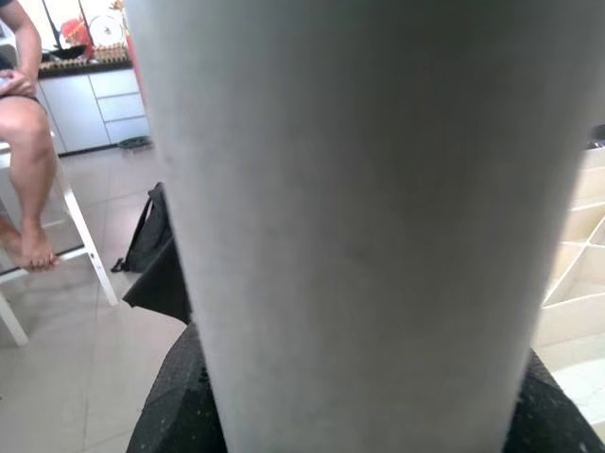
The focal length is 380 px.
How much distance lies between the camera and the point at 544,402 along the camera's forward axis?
62 mm

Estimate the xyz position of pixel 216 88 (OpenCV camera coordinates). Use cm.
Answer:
(-1.0, -1.6, 4.5)

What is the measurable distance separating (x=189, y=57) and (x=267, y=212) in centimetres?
2.1

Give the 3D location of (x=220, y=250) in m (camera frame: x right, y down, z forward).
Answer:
(-0.012, 0.004, 0.054)

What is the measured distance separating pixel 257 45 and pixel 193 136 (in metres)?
0.014

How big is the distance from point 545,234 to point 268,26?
44 mm

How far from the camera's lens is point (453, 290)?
51 millimetres

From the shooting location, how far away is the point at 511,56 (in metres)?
0.041

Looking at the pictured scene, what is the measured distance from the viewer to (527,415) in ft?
0.202

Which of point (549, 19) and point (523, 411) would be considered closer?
point (549, 19)

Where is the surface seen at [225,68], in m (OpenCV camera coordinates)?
(-0.009, -0.018, 0.044)

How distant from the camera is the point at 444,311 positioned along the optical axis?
2.05 inches

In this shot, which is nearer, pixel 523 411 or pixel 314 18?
pixel 314 18

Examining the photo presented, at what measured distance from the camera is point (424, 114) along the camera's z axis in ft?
0.139

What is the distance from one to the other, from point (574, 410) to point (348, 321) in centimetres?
4.1

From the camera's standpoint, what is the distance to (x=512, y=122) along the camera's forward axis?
0.143 feet

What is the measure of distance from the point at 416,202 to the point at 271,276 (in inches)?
0.84

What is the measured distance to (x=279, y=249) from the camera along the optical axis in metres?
0.051

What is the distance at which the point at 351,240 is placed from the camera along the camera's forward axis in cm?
4.8

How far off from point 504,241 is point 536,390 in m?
0.032
